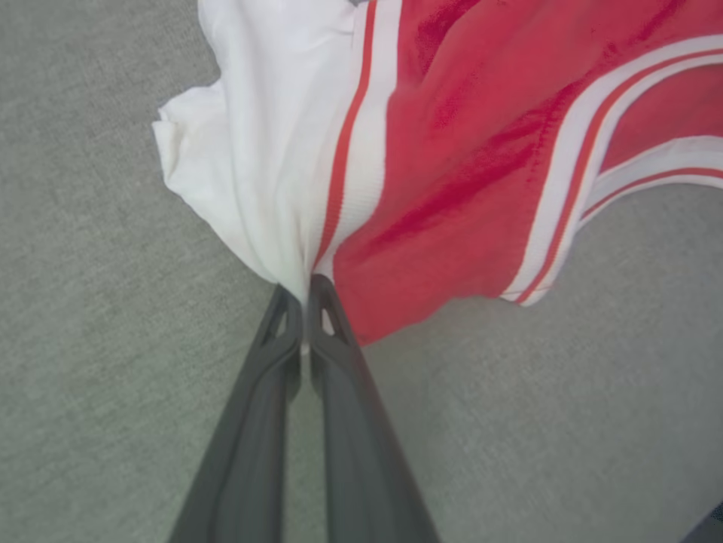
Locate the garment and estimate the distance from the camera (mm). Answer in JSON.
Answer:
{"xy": [460, 151], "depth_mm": 127}

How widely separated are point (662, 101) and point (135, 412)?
0.766 ft

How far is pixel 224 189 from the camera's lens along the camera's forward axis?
13.2cm

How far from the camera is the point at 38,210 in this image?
0.13m

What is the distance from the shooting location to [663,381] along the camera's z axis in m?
0.16

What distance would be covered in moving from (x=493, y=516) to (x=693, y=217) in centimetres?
15.6

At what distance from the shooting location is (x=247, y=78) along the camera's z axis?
0.429 feet

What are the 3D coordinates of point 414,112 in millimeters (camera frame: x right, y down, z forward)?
(18, -54, 127)

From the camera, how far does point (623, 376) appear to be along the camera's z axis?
160 mm

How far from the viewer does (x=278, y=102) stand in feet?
0.45

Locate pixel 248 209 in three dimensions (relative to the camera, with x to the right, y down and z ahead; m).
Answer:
(-0.037, -0.020, 0.117)

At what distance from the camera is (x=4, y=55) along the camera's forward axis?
14.2 cm

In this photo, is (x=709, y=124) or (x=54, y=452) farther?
(x=709, y=124)

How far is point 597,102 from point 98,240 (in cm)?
19.5

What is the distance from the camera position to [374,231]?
0.414 ft

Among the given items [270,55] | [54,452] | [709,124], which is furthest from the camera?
[709,124]

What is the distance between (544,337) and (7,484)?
0.20m
